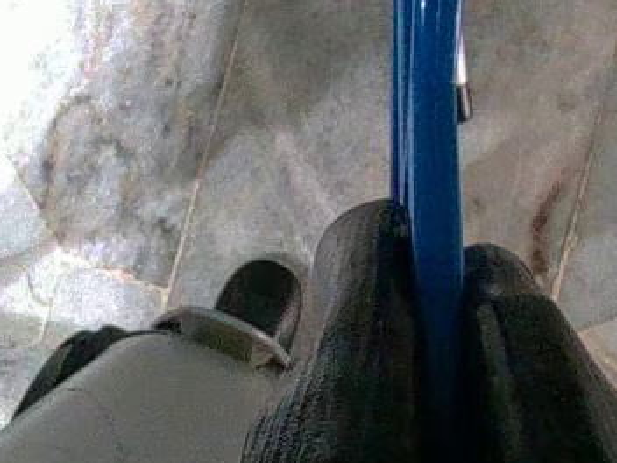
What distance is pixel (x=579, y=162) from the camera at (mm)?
Approximately 611 mm.
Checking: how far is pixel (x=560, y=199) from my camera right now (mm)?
Approximately 611 mm.
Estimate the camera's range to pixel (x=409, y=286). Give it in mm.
Approximately 76 mm.
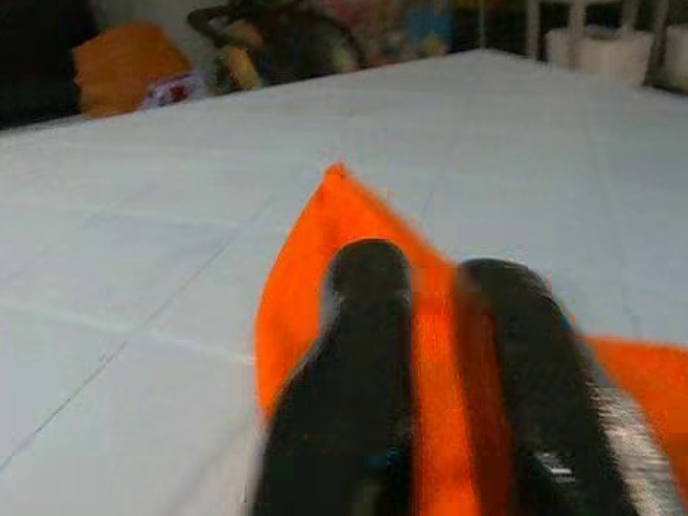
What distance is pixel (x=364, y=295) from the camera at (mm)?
Approximately 78 mm.
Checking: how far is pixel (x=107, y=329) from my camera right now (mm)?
Approximately 259 mm.
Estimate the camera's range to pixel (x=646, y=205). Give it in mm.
Approximately 320 mm.
